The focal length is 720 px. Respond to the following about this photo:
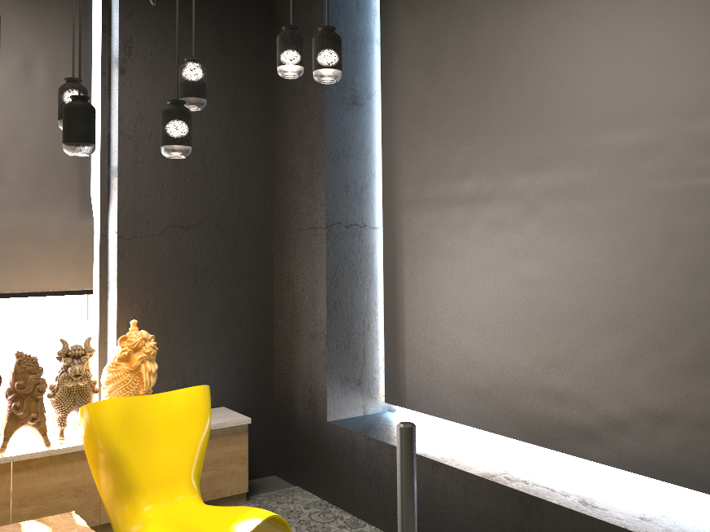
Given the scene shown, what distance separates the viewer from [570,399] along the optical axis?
11.8ft

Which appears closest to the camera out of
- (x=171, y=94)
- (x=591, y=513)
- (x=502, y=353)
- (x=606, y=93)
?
(x=591, y=513)

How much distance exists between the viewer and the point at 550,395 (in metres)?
3.69

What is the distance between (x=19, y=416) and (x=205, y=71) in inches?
81.7

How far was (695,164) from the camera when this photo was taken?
9.88 feet

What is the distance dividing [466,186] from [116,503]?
244 centimetres

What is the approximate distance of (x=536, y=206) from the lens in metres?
3.71

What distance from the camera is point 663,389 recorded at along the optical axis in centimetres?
318

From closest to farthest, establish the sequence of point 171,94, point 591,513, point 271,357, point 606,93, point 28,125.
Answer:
point 591,513, point 606,93, point 28,125, point 171,94, point 271,357

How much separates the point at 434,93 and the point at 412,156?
42cm

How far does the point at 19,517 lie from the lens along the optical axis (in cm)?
384

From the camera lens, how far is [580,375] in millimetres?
3533

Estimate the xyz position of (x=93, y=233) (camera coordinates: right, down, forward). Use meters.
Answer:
(-1.68, -0.21, 4.59)

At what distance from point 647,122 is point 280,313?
2777mm

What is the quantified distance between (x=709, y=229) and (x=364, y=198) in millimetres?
2252

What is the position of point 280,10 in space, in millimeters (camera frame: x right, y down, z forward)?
(-525, -1804, 4969)

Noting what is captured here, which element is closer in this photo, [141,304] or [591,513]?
[591,513]

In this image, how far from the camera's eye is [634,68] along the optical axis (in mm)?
3218

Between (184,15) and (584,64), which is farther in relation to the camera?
(184,15)

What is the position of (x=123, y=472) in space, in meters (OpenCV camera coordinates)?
(-1.07, 0.95, 3.39)

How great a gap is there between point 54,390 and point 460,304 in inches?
90.6

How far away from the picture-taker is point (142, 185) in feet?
15.0

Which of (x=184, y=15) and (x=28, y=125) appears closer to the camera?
(x=28, y=125)
